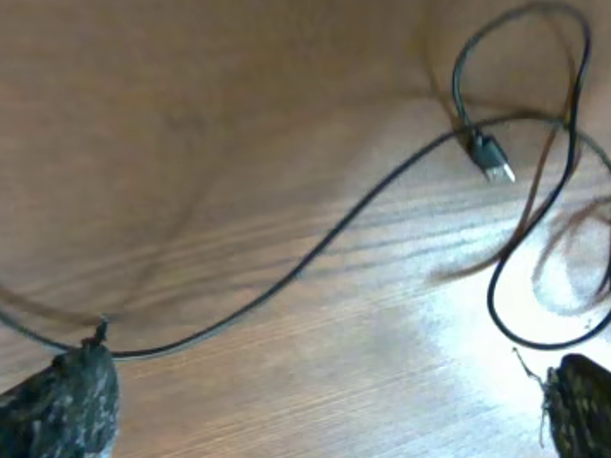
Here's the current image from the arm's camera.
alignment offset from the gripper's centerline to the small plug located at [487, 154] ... right 7.5 centimeters / down 4.3 centimeters
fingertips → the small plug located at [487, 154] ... 21.6 centimeters
